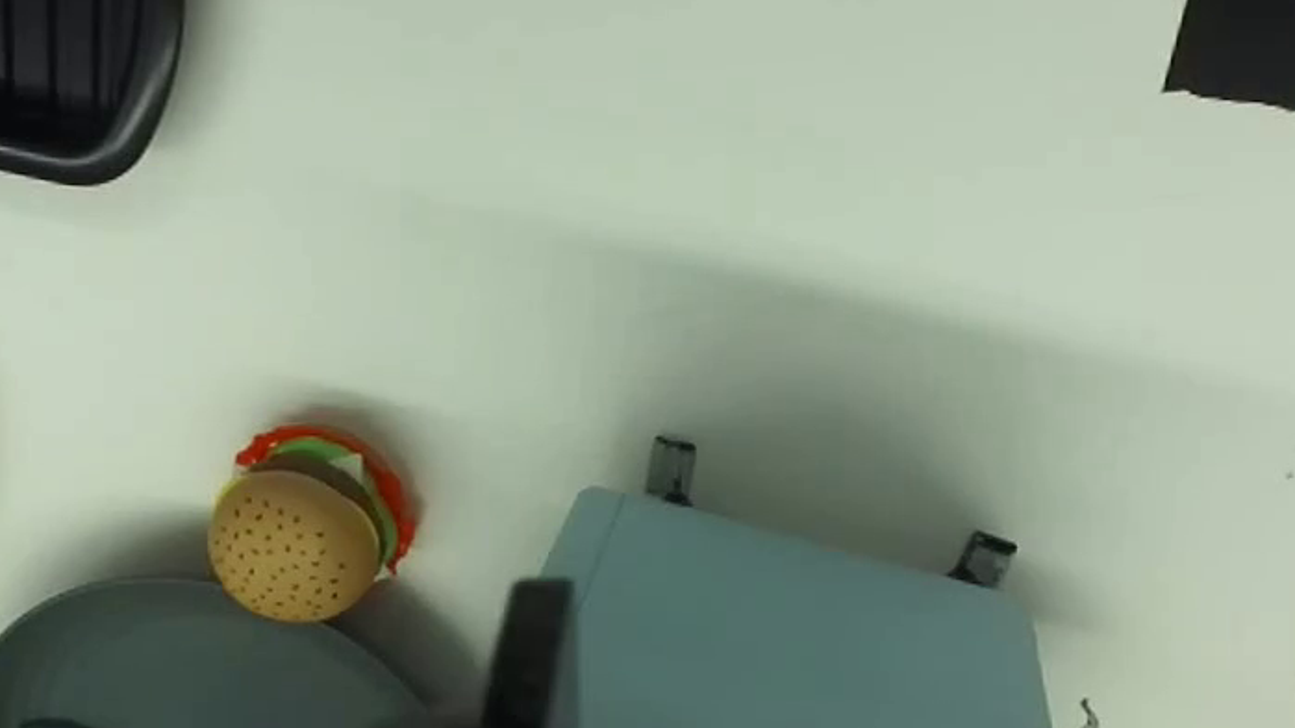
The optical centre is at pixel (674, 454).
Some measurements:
Where would the toy burger be in the camera's coordinate system (x right, y up, z backward)? Give x, y, z in inches.
[-5.6, -1.2, -20.8]
